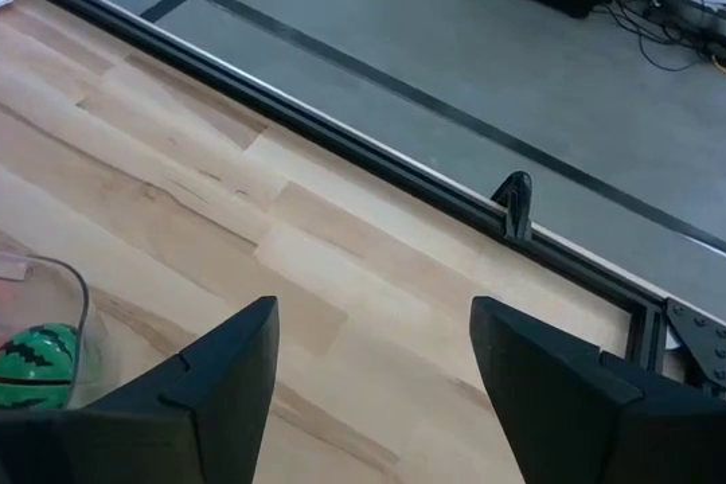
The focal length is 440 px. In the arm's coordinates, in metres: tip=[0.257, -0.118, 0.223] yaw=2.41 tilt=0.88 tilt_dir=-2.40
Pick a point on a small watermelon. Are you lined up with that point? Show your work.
Small watermelon: pixel (31, 365)
Going straight down, the gripper lands at: (319, 427)
Error right in the image ~ -0.171 m
Error up in the image ~ 0.021 m
Image right, in the arm's axes = (cos(yaw), sin(yaw)) = (cos(2.41), sin(2.41)) = (-0.744, 0.668)
Image up, in the arm's axes = (-sin(yaw), cos(yaw)) = (-0.668, -0.744)
Move = error right * image right + error up * image up = -0.171 * (-0.744, 0.668) + 0.021 * (-0.668, -0.744) = (0.113, -0.130) m
Goal = tip + move = (0.257, -0.118) + (0.113, -0.130) = (0.370, -0.248) m
Length of the move = sqrt(0.113**2 + (-0.130)**2) = 0.172 m
Lined up (within 0.02 m)? 0.172 >= 0.02, so no
